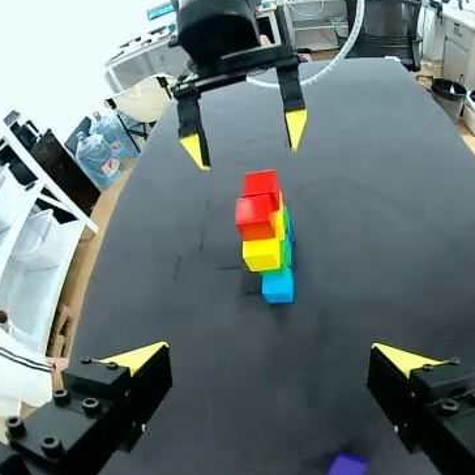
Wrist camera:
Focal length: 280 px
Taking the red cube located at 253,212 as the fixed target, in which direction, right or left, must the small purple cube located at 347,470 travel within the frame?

left

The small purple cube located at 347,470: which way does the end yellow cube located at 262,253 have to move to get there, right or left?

right

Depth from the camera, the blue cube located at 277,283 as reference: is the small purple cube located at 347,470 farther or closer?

closer

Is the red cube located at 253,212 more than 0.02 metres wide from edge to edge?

yes

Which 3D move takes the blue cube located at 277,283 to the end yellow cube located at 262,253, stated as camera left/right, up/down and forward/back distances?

left 0.015 metres, up 0.033 metres, back 0.044 metres

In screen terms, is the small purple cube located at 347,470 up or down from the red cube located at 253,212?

down

